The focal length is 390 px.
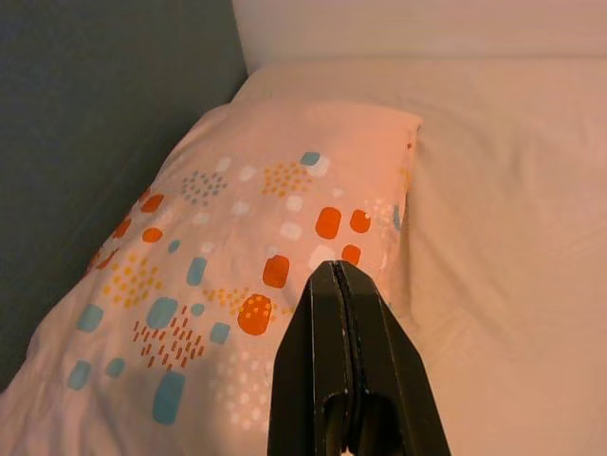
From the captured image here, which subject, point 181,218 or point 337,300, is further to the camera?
point 181,218

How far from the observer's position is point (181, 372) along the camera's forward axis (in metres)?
0.300

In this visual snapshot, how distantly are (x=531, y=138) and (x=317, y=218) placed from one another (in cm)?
42.3

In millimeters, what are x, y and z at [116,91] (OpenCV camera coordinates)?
(-230, -160, 474)

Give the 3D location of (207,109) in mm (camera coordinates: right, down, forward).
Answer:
(-182, -212, 727)

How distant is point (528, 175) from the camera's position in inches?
21.39

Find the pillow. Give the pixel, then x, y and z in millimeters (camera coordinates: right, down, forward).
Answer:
(238, 238), at (-61, 15, 362)

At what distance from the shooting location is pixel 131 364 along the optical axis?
309 mm

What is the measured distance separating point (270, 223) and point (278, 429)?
309 mm

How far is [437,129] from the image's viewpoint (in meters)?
0.637

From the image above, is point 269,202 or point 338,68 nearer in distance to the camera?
point 269,202

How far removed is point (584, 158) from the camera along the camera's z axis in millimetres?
555

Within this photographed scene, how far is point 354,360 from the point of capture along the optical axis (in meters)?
0.072

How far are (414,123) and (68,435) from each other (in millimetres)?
546

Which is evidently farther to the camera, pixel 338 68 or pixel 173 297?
pixel 338 68

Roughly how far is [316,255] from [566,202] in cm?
36.5

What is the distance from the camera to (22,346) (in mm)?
380

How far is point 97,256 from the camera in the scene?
41.4 cm
